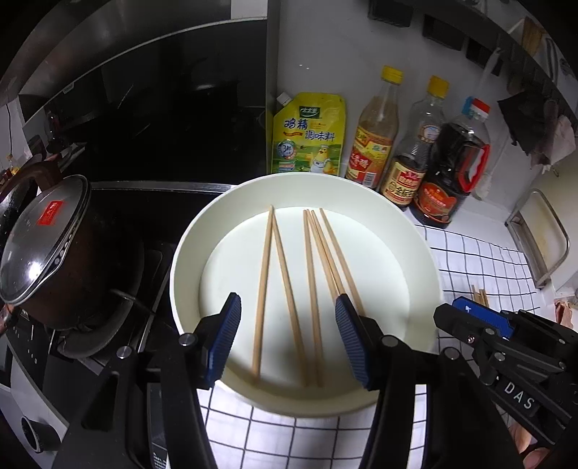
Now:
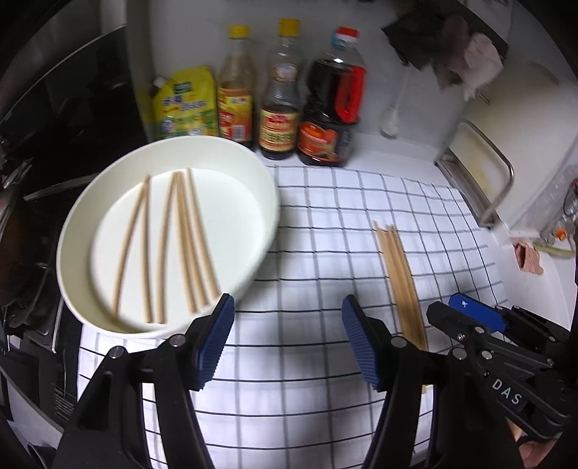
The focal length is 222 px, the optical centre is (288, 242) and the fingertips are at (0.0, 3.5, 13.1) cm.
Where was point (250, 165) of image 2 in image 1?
[398, 223]
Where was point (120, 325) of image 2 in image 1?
[262, 387]
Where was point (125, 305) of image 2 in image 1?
[266, 358]
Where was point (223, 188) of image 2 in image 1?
[362, 239]
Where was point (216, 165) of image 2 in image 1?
[354, 212]
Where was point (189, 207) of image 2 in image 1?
[332, 253]
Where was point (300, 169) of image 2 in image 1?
[422, 228]
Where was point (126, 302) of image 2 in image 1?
[267, 353]
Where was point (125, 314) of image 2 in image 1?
[269, 370]
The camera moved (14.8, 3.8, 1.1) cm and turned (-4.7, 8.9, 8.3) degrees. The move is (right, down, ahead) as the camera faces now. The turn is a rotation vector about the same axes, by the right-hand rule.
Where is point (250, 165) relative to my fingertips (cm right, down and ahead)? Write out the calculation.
Same point in image 1: (398, 223)
Lens distortion: too large to triangulate
Depth ≈ 27.1 cm
Right of the camera ≈ -4.8 cm
Down from the camera ≈ -9.9 cm
From the fingertips = (right, down, depth) - fingertips = (-4.8, -9.9, 27.1) - (0.0, 3.5, 13.1) = (-4.8, -13.4, 14.0) cm
Is that point where the fingertips would close? no
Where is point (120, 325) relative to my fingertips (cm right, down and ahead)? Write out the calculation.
Same point in image 1: (262, 387)
Lens distortion: too large to triangulate
Depth ≈ 17.6 cm
Right of the camera ≈ -18.3 cm
Down from the camera ≈ 9.1 cm
From the fingertips = (right, down, depth) - fingertips = (-18.3, 9.1, 17.6) - (0.0, 3.5, 13.1) = (-18.3, 5.6, 4.5) cm
Is that point where the fingertips would close? no
